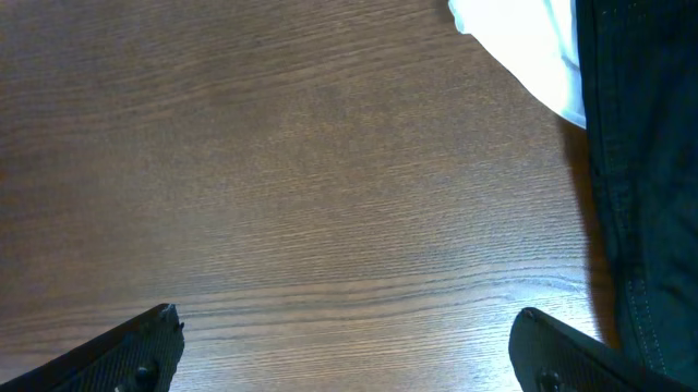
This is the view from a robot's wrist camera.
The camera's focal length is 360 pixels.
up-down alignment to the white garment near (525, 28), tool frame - 7.5 cm up
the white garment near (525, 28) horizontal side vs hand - right
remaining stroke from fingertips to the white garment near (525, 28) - 18.1 cm
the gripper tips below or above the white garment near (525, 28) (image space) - below
